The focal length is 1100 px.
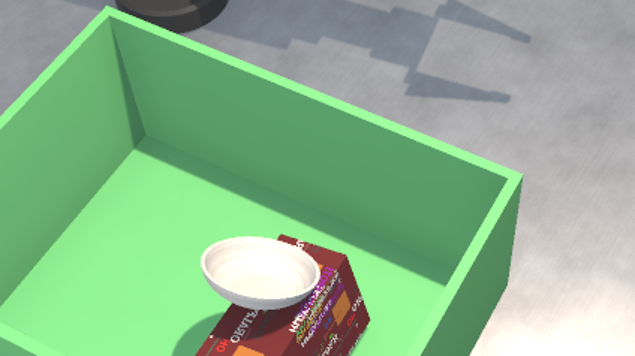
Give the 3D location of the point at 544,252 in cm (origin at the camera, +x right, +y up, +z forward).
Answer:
(21.0, -6.9, 100.7)

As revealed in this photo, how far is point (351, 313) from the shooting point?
36.40 inches

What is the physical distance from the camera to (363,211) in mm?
1007

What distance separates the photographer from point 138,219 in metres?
1.06

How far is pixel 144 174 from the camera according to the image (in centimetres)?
108.8

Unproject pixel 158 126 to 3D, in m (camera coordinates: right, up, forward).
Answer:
(-0.154, 0.050, 1.090)

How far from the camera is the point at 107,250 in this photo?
1.04 meters

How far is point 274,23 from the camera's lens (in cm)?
120.2

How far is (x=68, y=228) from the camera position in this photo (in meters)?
1.06

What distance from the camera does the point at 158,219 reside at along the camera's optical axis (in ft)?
3.46

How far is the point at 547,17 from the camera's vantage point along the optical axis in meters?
1.18
